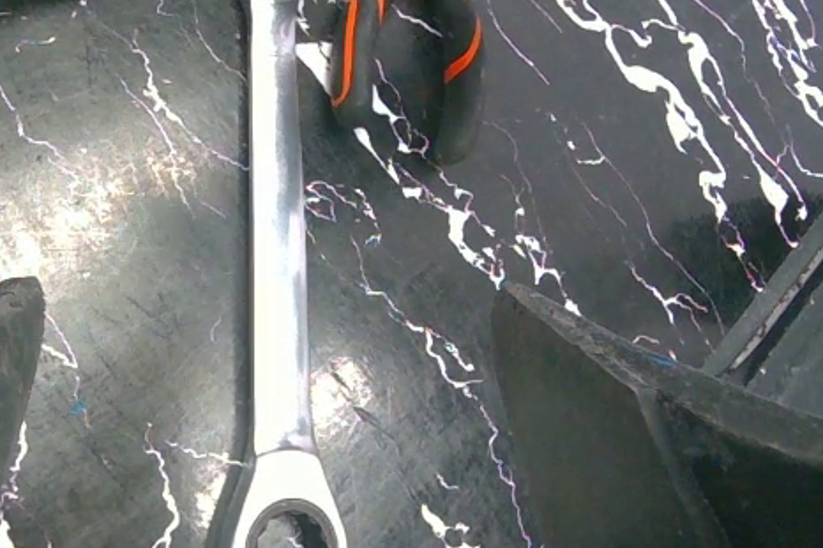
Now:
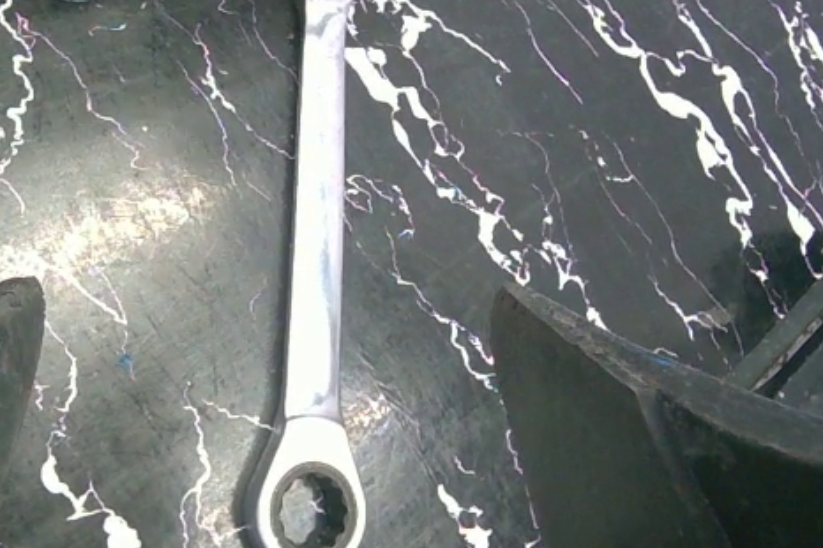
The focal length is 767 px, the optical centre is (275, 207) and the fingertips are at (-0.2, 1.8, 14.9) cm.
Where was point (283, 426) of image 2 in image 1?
[254, 463]
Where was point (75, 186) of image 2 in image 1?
[10, 221]
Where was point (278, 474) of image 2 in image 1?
[251, 515]
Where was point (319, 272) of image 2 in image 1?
[283, 290]
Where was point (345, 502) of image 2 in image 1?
[324, 539]
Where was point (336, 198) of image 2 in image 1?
[296, 209]
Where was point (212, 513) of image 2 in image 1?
out of view
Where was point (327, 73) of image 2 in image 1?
[279, 73]
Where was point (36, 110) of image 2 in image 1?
out of view
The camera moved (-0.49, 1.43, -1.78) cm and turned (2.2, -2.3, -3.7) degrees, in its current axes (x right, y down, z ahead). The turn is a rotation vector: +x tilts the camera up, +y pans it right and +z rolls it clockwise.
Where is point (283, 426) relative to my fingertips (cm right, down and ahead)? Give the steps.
Match in image 1: (254, 463)
Lens distortion: small
With the camera's turn undone = (254, 463) rotated by (-2.2, 2.3, 3.7) degrees = (267, 495)
Shift in y = 495 - 426 = 69 px
Pixels from centre = 495 - 207 = 288 px
Depth = (focal length × move down - pixels from centre × move ahead) / shift = (767 × 1.43 - 288 × (-1.78)) / 69 = (1096.81 - (-512.64)) / 69 = 1609.45 / 69 = 23.3 cm
Right of the camera = (x - centre x) × depth / focal length = (283 - 275) × 23.3 / 767 = 0.2 cm
Down from the camera = (y - centre y) × depth / focal length = (426 - 207) × 23.3 / 767 = 6.7 cm
From the fingertips = (right, down, depth) - fingertips = (0.2, 6.7, 23.3) - (-0.2, 1.8, 14.9) = (0.4, 4.9, 8.4) cm
Would closing now pinch that exact spot? no
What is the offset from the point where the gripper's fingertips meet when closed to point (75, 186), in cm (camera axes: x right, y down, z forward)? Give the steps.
Match in image 1: (10, 221)
Lens distortion: small
With the camera's turn undone = (10, 221) rotated by (-2.2, 2.3, 3.7) degrees = (42, 234)
Shift in y = 234 - 186 = 48 px
Pixels from centre = 234 - 207 = 27 px
Depth = (focal length × move down - pixels from centre × move ahead) / shift = (767 × 1.43 - 27 × (-1.78)) / 48 = (1096.81 - (-48.06)) / 48 = 1144.87 / 48 = 23.9 cm
Right of the camera = (x - centre x) × depth / focal length = (75 - 275) × 23.9 / 767 = -6.2 cm
Down from the camera = (y - centre y) × depth / focal length = (186 - 207) × 23.9 / 767 = -0.7 cm
From the fingertips = (right, down, depth) - fingertips = (-6.2, -0.7, 23.9) - (-0.2, 1.8, 14.9) = (-6.0, -2.5, 9.0) cm
Would closing now pinch that exact spot? no
